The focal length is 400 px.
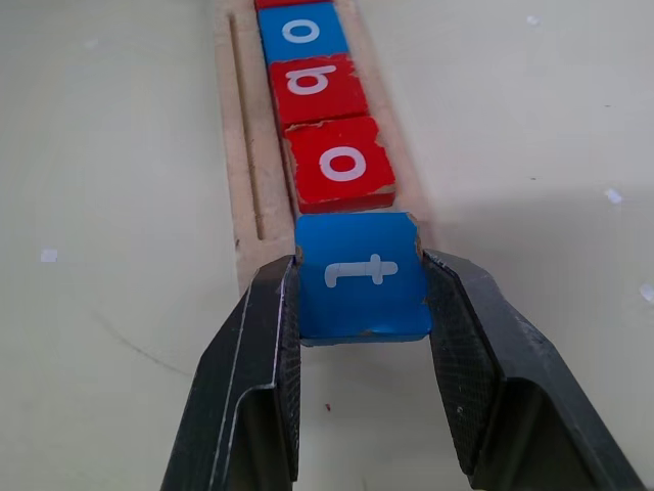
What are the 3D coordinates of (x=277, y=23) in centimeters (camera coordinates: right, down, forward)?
(-1.7, -8.8, 15.8)

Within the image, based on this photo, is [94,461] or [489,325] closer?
[489,325]

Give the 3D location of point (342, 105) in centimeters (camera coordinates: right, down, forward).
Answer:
(0.7, -4.8, 13.9)

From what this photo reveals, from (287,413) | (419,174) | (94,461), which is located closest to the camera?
(287,413)

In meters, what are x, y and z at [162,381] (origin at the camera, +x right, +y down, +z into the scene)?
(-0.043, 0.037, 0.109)

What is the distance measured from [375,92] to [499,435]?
125mm

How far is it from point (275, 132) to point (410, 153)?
0.049 m

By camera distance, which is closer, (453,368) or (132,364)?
(453,368)

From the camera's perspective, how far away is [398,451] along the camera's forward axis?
95mm

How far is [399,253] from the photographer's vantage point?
3.81 inches

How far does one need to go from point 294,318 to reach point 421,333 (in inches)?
1.10

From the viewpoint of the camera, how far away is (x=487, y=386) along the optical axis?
0.060 metres

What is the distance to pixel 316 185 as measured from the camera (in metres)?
0.124

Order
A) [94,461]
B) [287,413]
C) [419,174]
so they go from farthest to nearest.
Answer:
1. [419,174]
2. [94,461]
3. [287,413]

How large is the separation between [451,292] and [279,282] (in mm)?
35

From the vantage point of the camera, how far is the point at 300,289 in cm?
9.4

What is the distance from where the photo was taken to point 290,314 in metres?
0.079

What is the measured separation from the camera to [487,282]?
0.249 ft

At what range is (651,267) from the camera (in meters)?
0.127

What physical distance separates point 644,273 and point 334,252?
103 millimetres

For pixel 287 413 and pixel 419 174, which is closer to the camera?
pixel 287 413

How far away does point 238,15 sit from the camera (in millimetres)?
166

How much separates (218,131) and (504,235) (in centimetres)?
10.6
